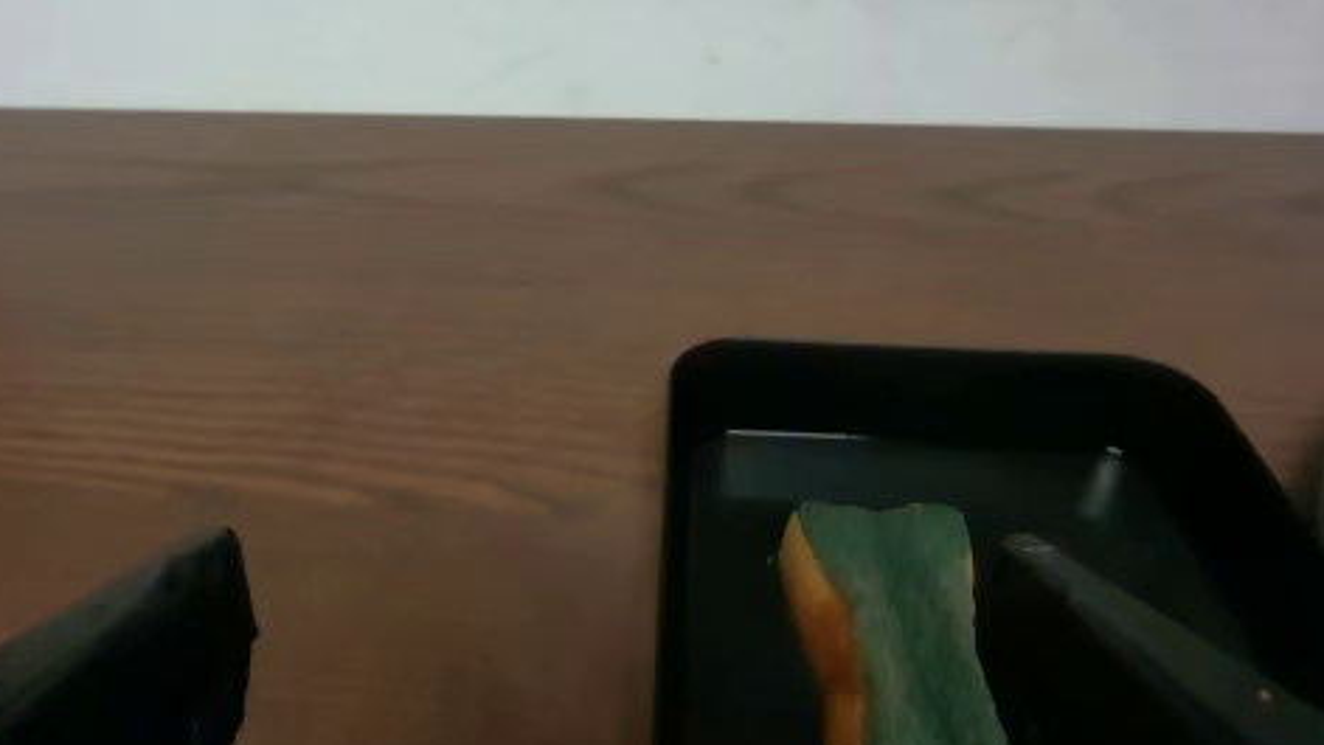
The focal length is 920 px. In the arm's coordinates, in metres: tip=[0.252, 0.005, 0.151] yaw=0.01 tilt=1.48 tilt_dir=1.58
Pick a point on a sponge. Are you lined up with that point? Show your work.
Sponge: at (892, 636)
Where the gripper would land if lowered vertically: below the picture
Error right in the picture ≈ 0.078 m
Error up in the picture ≈ 0.092 m
Picture right, in the arm's axes = (cos(yaw), sin(yaw)) = (cos(0.01), sin(0.01)) = (1.000, 0.010)
Picture up, in the arm's axes = (-sin(yaw), cos(yaw)) = (-0.010, 1.000)
Move = error right · picture right + error up · picture up = 0.078 · (1.000, 0.010) + 0.092 · (-0.010, 1.000) = (0.077, 0.093) m
Goal = tip + move = (0.252, 0.005) + (0.077, 0.093) = (0.329, 0.098) m
Distance to move = √(0.077² + 0.093²) = 0.121 m
Lined up (within 0.02 m)? 0.121 ≥ 0.02, so no
